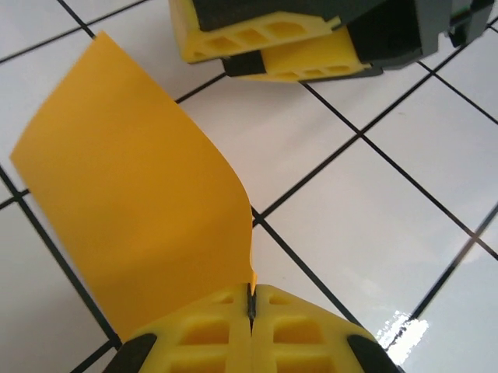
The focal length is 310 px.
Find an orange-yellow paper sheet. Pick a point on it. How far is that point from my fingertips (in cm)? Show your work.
Where the fingertips would meet: pixel (252, 300), depth ≈ 9.4 cm
Orange-yellow paper sheet: pixel (145, 206), depth ≈ 18.0 cm
Forward = object depth - fingertip depth = 18.0 - 9.4 = 8.6 cm
Right of the fingertips ≈ -6.1 cm
Down from the fingertips ≈ -2.4 cm
Total distance = √(forward² + right² + down²) = √(8.6² + (-6.1)² + (-2.4)²) = 10.8 cm
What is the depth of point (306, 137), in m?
0.215
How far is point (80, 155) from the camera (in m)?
0.189
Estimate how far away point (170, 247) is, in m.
0.172
